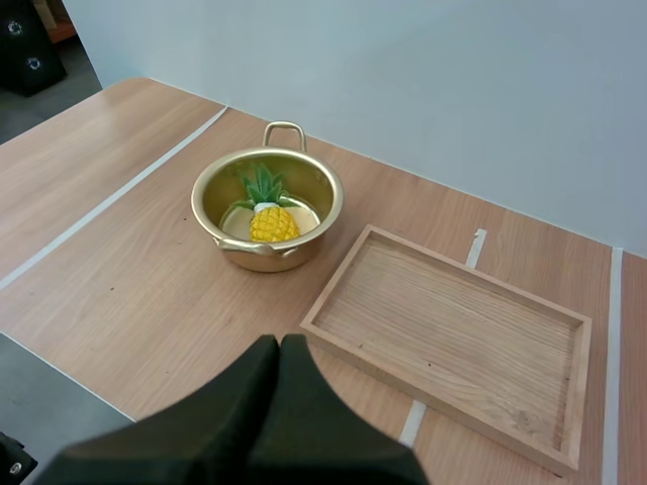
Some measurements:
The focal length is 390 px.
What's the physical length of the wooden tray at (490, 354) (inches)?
10.2in.
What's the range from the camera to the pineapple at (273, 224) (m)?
0.426m.
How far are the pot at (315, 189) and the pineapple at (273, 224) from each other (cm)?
8.6cm.
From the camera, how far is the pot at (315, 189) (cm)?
48.3cm.
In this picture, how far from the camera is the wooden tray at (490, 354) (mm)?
390mm.
